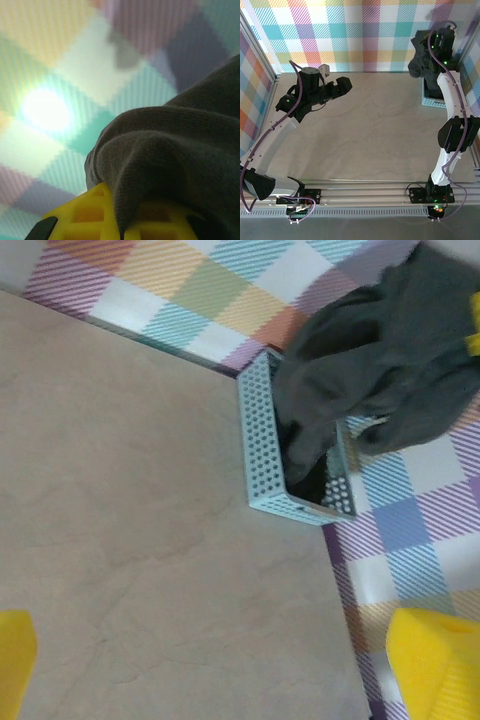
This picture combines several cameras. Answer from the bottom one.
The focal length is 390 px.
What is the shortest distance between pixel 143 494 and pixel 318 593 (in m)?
0.378

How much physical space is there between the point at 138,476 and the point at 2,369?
201mm

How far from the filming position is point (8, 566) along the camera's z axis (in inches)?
14.07

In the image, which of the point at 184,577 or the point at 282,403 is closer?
the point at 184,577

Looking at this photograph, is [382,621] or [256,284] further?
[382,621]

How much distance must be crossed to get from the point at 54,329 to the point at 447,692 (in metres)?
0.555

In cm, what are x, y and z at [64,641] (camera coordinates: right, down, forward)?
(-17.3, 15.9, 37.1)

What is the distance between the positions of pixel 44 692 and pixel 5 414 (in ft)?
0.936

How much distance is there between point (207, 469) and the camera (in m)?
0.611

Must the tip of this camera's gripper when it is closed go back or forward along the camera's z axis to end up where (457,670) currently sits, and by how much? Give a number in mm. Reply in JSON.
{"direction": "back", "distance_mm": 20}

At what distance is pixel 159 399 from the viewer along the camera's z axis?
0.588 meters

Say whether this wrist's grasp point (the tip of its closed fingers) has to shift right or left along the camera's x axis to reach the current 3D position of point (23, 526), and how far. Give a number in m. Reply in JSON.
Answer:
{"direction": "left", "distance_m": 0.213}

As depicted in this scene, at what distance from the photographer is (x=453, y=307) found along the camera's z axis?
16.19 inches

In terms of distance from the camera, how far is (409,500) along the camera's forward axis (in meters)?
0.758

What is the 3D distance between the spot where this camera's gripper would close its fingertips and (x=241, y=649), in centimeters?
48.3

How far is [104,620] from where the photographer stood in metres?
0.409

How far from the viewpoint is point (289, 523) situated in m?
0.717

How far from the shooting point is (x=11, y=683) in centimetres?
8.0

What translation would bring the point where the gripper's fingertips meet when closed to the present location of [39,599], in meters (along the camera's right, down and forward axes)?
(-0.190, 0.082, 0.275)

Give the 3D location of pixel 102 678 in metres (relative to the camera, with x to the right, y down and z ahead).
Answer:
(-0.140, 0.202, 0.386)

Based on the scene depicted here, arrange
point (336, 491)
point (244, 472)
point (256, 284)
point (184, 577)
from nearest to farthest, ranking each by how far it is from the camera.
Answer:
1. point (184, 577)
2. point (256, 284)
3. point (244, 472)
4. point (336, 491)

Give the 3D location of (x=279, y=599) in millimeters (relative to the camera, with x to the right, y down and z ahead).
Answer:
(62, 189, 626)

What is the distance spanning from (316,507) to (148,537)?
11.61 inches

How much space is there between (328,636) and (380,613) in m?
0.152

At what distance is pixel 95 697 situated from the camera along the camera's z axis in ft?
1.231

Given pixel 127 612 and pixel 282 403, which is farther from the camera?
pixel 282 403

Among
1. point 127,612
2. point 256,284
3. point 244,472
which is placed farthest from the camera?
point 244,472
